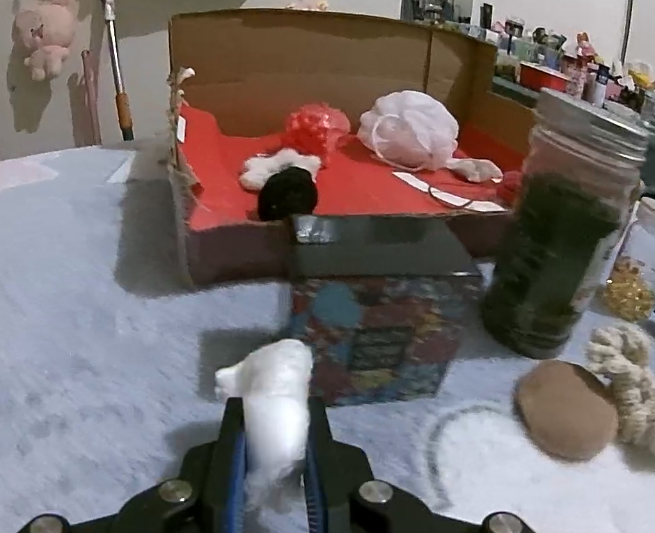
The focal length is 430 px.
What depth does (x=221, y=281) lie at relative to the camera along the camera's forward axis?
8.75 inches

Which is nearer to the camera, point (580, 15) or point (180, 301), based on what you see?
point (180, 301)

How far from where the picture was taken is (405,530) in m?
0.066

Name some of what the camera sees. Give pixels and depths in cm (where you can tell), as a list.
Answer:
- white cotton wad (278, 405): 10.4 cm
- tall green-filled jar (562, 237): 17.2 cm
- black ball (288, 196): 25.2 cm
- knotted cream rope toy (635, 391)
- white mesh pouf (408, 129)
- colourful small box (377, 321): 14.5 cm

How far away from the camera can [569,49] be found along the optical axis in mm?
1476

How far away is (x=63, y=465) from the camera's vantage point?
0.399 feet

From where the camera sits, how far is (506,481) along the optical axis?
0.142 meters

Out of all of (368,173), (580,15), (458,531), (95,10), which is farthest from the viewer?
(580,15)

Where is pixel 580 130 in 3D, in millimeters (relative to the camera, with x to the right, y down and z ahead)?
(105, -57, 148)

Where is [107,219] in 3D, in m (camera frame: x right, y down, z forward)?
(-0.151, -0.035, 0.267)

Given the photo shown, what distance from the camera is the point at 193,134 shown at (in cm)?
33.5

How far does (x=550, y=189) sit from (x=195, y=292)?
0.180 metres

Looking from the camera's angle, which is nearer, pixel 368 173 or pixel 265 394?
pixel 265 394

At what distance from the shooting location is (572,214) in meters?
0.165

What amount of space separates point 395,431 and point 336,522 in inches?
3.65

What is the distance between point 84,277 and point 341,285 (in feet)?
0.529

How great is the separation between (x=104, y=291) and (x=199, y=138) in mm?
175

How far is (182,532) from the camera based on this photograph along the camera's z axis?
0.066 m
